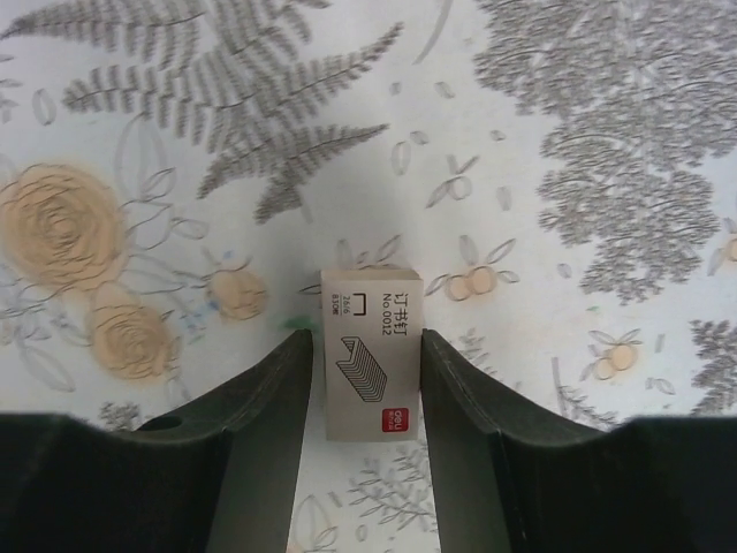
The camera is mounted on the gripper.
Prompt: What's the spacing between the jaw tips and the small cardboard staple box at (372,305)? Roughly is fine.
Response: 0.02 m

